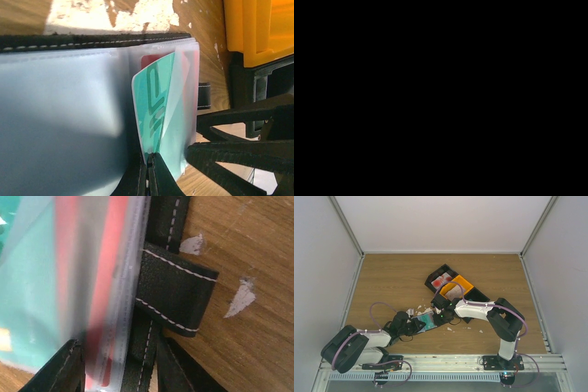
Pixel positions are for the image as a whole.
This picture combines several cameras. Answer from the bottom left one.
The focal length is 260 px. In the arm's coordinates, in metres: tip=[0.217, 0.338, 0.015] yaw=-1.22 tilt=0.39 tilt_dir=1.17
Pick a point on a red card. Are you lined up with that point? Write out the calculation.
Red card: pixel (119, 224)
Going straight down, the gripper lands at: (120, 352)
Offset right in the image: about 0.004 m
Offset up in the image: about 0.048 m
Image right, in the arm's axes = (cos(yaw), sin(yaw)) = (cos(-1.22), sin(-1.22)) = (0.344, -0.939)
Image up, in the arm's axes = (-sin(yaw), cos(yaw)) = (0.939, 0.344)
Move = offset right * image right + offset up * image up = 0.004 * (0.344, -0.939) + 0.048 * (0.939, 0.344) = (0.046, 0.013) m
Goal = tip + move = (0.217, 0.338) + (0.046, 0.013) = (0.263, 0.351) m
Length of the move = sqrt(0.046^2 + 0.013^2) = 0.048 m
Lined up (within 0.02 m)? 0.048 >= 0.02, so no
